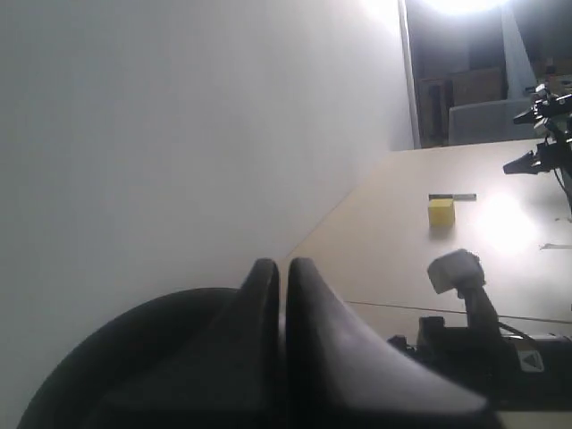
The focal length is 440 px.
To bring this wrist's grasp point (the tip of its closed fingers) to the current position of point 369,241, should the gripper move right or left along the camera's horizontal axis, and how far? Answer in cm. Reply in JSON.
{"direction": "right", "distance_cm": 22.5}

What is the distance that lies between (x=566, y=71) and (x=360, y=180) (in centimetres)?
165.2

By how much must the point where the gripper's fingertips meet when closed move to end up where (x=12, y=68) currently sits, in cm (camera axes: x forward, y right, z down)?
(45.0, -35.0, -19.4)

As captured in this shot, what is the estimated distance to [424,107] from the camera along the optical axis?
263.0 centimetres

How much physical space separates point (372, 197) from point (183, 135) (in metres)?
0.823

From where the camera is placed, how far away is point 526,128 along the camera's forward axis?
2.350m

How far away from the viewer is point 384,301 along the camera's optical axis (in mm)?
902

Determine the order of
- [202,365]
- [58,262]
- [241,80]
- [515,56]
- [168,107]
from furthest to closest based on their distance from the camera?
1. [515,56]
2. [241,80]
3. [168,107]
4. [58,262]
5. [202,365]

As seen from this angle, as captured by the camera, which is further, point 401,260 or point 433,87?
point 433,87

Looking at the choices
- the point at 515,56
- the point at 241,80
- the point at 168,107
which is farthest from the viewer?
the point at 515,56

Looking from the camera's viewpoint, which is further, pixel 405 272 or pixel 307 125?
pixel 307 125

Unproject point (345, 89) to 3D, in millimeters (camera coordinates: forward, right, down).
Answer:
(1492, 207, -355)

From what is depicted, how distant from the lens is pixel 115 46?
2.301 feet

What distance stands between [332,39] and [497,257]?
2.678 feet

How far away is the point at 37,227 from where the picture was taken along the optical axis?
0.601 m

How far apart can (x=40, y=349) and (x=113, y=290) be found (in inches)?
5.03

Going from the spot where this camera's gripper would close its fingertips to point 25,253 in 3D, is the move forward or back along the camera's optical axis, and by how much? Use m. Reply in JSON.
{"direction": "forward", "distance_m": 0.469}

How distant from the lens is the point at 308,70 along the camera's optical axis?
4.136 ft

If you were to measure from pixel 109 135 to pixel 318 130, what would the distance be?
736 millimetres

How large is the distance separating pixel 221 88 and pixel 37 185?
43.2 cm

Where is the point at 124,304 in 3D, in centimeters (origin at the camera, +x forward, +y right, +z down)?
(72.2, -26.0, 17.9)

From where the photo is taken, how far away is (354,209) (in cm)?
140.2

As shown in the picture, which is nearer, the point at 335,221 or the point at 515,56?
the point at 335,221

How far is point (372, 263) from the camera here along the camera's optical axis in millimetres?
1061

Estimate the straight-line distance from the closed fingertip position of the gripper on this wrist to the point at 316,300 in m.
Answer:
0.031

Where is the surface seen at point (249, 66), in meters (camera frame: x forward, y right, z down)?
(1.011, -0.079, -0.294)

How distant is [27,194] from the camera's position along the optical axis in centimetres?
58.8
